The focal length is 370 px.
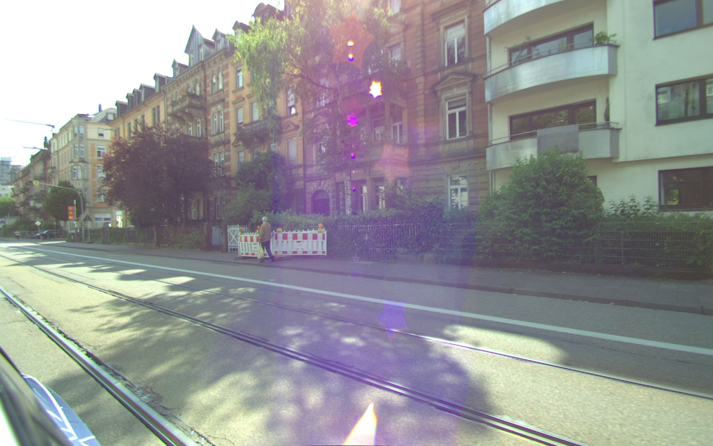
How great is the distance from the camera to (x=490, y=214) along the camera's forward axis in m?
14.0

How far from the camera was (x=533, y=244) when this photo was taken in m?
10.2

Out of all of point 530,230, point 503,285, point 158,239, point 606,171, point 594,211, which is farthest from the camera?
point 158,239

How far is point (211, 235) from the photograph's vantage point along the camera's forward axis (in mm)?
22004

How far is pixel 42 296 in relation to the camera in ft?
27.3

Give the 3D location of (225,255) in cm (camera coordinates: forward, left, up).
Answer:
(1898, 643, -166)

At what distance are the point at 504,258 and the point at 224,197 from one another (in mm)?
26481

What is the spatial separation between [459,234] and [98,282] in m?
11.0

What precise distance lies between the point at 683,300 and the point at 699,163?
28.7ft

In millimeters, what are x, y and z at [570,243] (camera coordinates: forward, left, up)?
(9539, -5665, -534)

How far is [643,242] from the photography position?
870 cm

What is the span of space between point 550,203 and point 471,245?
8.24 ft

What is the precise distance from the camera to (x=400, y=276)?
32.0ft

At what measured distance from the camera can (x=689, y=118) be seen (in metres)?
12.1

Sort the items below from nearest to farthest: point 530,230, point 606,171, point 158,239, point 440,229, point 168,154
point 530,230 < point 440,229 < point 606,171 < point 168,154 < point 158,239

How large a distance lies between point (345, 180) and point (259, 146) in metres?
13.1

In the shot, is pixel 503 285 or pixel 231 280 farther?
pixel 231 280

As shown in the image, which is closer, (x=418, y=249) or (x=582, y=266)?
(x=582, y=266)

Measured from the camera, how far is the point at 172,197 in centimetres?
2562

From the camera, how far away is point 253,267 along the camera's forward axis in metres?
13.7

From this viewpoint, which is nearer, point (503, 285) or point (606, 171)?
point (503, 285)

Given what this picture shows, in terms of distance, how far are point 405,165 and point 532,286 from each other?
11915mm

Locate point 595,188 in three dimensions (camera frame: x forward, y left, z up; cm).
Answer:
(958, -633, 84)
